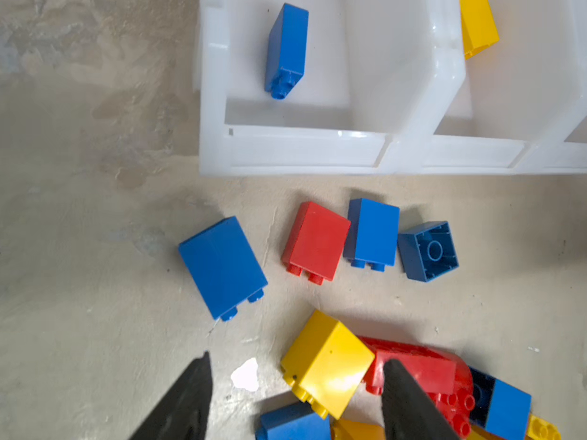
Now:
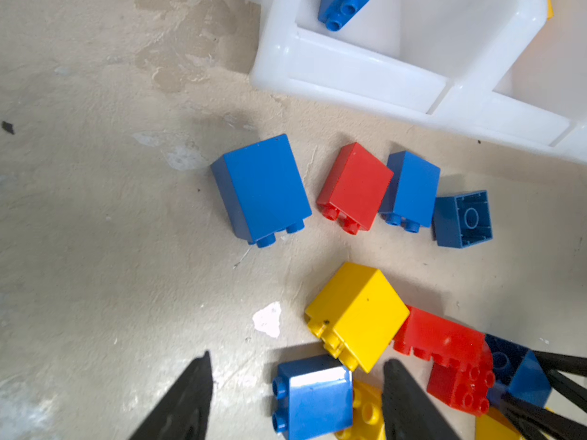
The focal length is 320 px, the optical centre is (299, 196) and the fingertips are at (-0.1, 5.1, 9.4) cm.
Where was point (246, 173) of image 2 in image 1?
[202, 258]
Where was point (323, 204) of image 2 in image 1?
[286, 262]
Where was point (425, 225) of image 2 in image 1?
[390, 264]
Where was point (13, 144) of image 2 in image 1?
[0, 263]
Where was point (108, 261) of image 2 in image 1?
[93, 348]
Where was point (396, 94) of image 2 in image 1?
[339, 157]
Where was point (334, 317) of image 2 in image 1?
[301, 372]
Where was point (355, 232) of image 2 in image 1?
[320, 282]
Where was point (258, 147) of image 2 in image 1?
[211, 232]
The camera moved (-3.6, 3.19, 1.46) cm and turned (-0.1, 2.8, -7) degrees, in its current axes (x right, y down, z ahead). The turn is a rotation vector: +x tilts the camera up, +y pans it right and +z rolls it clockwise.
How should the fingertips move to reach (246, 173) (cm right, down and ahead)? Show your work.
Same point in image 1: (202, 258)
Lens distortion: small, but non-square pixels can throw off triangulation
Depth by eye ≈ 14.1 cm
Right of the camera = (x − centre x) × depth / focal length = (246 − 299) × 14.1 / 320 = -2.3 cm
Down from the camera = (y − centre y) × depth / focal length = (173 − 196) × 14.1 / 320 = -1.0 cm
From the fingertips = (right, down, depth) − fingertips = (-2.3, -1.0, 14.1) − (-0.1, 5.1, 9.4) = (-2.2, -6.1, 4.7) cm
If I closed now, would that point be between the fingertips? no
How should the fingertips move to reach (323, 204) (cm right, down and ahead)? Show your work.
Same point in image 1: (286, 262)
Lens distortion: small
With the camera's turn undone = (286, 262) rotated by (0.1, -2.8, 7) degrees = (262, 259)
Shift in x = 262 − 323 = -61 px
Pixels from centre = 262 − 299 = -37 px
Depth = (focal length × move right − pixels from centre × move ahead) / shift = (320 × (-3.6) − (-37) × 1.46) / (-61) = (-1152 − (-54.02)) / (-61) = -1097.98 / (-61) = 18.0 cm
Right of the camera = (x − centre x) × depth / focal length = (323 − 299) × 18.0 / 320 = 1.4 cm
Down from the camera = (y − centre y) × depth / focal length = (204 − 196) × 18.0 / 320 = 0.5 cm
From the fingertips = (right, down, depth) − fingertips = (1.4, 0.5, 18.0) − (-0.1, 5.1, 9.4) = (1.5, -4.6, 8.6) cm
If I closed now, would that point be between the fingertips? no
